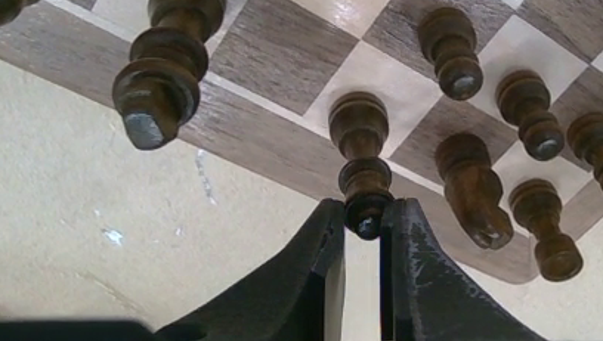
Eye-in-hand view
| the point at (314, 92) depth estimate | 7.1 in |
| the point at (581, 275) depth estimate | 10.6 in |
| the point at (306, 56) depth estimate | 6.8 in |
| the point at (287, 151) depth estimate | 7.6 in |
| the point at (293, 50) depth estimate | 6.7 in |
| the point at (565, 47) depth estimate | 6.7 in |
